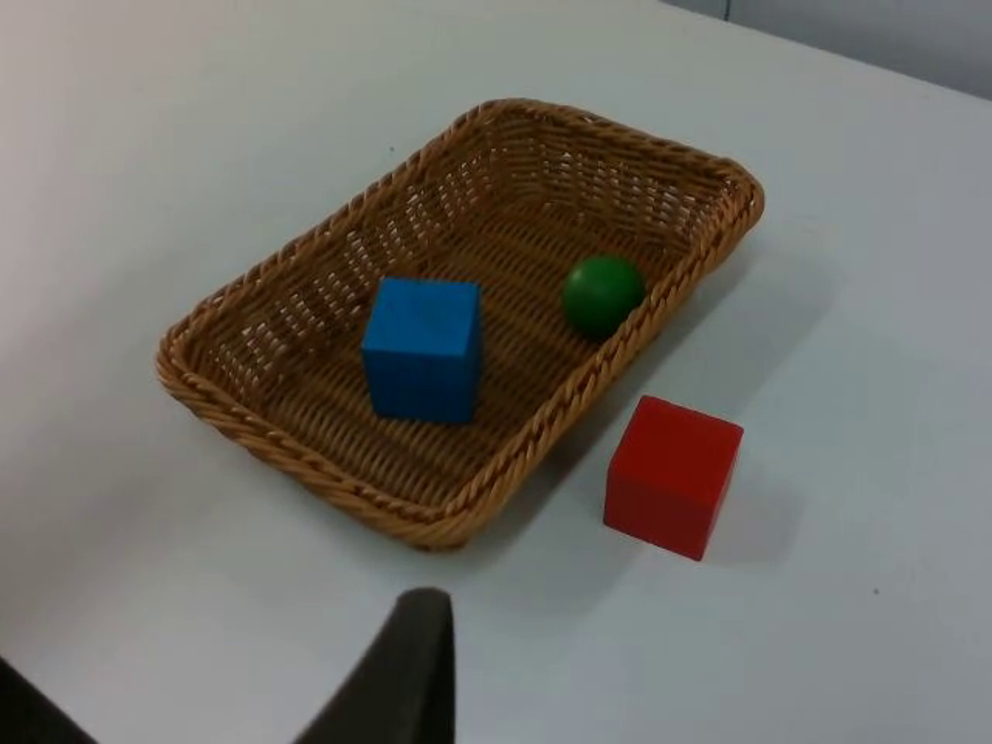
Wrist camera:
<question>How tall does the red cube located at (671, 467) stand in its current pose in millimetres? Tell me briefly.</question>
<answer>In this pose, the height of the red cube located at (671, 467) is 49 mm.</answer>
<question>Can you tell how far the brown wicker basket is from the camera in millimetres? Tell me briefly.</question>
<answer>The range from the camera to the brown wicker basket is 601 mm.</answer>
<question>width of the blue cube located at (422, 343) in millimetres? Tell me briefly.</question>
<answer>The breadth of the blue cube located at (422, 343) is about 61 mm.</answer>
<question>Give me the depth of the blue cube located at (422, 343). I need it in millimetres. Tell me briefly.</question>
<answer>The camera is separated from the blue cube located at (422, 343) by 446 mm.</answer>
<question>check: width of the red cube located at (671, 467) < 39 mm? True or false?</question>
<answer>false</answer>
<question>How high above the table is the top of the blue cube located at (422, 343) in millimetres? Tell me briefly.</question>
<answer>The top of the blue cube located at (422, 343) is 69 mm above the table.</answer>
